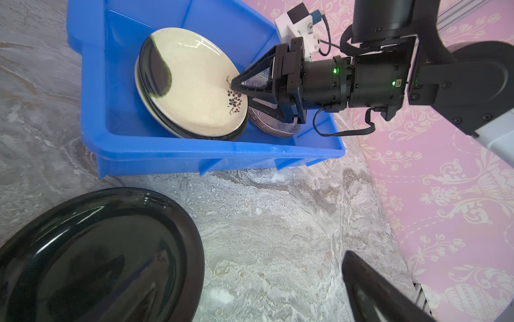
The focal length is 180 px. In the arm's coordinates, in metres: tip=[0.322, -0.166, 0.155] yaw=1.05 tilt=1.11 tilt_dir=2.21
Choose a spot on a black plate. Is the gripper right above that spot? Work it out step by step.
Black plate: at (97, 256)
Going straight down, the gripper lands at: (175, 261)
Gap right in the picture ≈ -0.065 m
Gap up in the picture ≈ 0.003 m
Picture right, in the arm's axes = (cos(yaw), sin(yaw)) = (cos(1.05), sin(1.05)) = (0.498, 0.867)
Picture up, in the arm's axes = (-sin(yaw), cos(yaw)) = (-0.867, 0.498)
Move = gap right · picture right + gap up · picture up = -0.065 · (0.498, 0.867) + 0.003 · (-0.867, 0.498) = (-0.035, -0.055) m
New position = tip + move = (0.322, -0.166) + (-0.035, -0.055) = (0.287, -0.221) m
Length of the move = √((-0.035)² + (-0.055)²) = 0.065 m
Lined up (within 0.02 m)? 0.065 ≥ 0.02, so no
